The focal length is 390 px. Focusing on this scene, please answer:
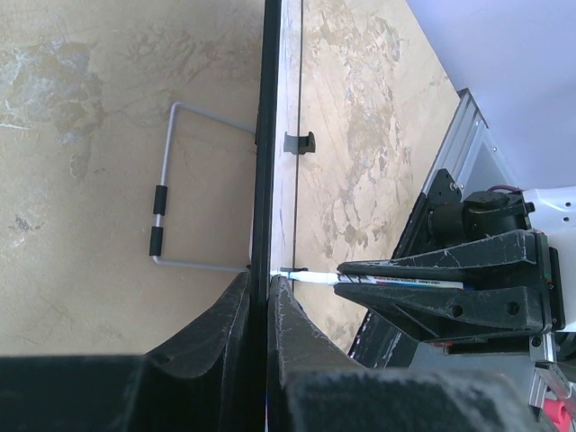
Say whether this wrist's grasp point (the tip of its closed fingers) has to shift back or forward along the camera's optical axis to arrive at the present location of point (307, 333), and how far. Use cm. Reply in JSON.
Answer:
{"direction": "back", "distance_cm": 5.9}

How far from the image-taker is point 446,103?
702 mm

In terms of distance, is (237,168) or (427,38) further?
(427,38)

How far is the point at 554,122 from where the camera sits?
0.713 metres

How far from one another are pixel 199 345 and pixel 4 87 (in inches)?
12.05

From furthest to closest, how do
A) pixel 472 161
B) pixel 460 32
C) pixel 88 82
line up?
pixel 472 161, pixel 460 32, pixel 88 82

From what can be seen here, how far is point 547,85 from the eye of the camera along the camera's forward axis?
2.189 ft

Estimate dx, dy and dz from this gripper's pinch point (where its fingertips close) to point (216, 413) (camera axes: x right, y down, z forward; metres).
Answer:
(0.000, 0.003, -0.092)

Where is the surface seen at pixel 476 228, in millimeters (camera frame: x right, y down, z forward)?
(258, 17, 530)

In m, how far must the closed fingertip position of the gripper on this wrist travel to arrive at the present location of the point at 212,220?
0.246

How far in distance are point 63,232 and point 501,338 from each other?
1.052 feet

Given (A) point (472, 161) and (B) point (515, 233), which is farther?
(A) point (472, 161)

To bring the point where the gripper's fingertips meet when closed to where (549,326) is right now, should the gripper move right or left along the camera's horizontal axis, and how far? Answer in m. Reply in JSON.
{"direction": "right", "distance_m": 0.150}

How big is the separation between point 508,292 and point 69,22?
0.380 metres

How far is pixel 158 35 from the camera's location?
14.32 inches

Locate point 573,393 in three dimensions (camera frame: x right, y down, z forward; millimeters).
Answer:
(660, 411, 889)

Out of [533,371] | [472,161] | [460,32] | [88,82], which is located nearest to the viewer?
[88,82]

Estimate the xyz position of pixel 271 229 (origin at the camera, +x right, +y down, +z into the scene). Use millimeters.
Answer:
(-5, 4, 122)

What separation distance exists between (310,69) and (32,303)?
1.280 feet

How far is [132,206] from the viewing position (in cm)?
33.6

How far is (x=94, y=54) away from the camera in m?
0.326

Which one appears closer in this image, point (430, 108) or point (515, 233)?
point (515, 233)

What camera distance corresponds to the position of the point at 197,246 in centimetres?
37.1

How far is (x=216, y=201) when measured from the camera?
0.388 meters

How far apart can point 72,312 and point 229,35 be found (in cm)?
31.3

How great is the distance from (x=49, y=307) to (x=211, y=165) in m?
0.189

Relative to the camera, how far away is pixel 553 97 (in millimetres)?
678
